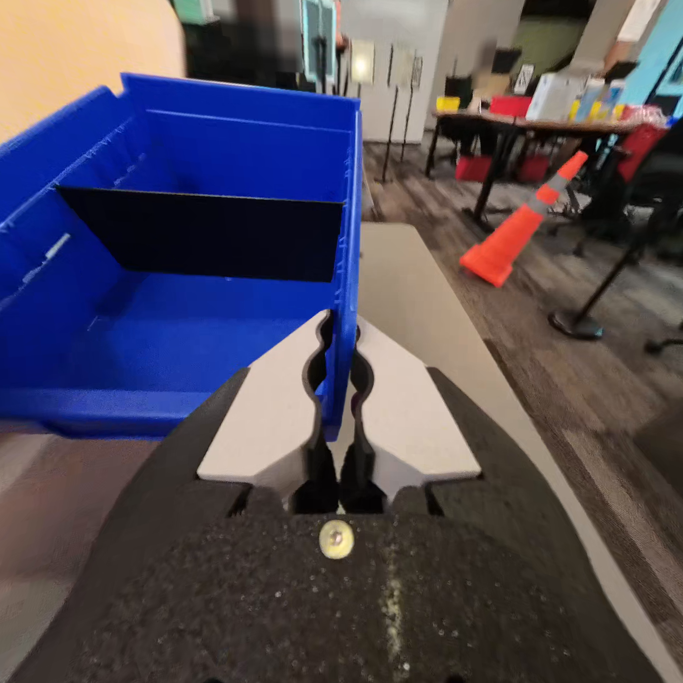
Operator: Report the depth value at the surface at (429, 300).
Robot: 42.7 cm or so.
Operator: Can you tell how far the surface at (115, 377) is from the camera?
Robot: 19.1 cm from the camera.
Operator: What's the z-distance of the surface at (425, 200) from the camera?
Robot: Depth: 309.6 cm.
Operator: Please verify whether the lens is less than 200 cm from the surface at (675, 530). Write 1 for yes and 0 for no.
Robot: 1
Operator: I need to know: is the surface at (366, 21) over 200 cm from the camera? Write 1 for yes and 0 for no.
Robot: 1
